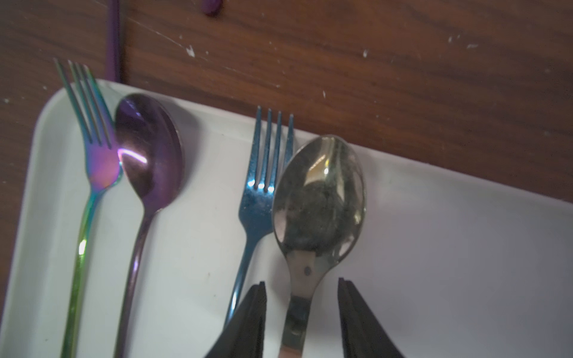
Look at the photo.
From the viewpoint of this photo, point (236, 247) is 0.112 m away.
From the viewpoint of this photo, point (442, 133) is 0.101 m away.
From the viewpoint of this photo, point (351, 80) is 0.106 m away.
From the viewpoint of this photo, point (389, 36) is 0.103 m away.
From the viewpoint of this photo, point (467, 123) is 0.100 m away.
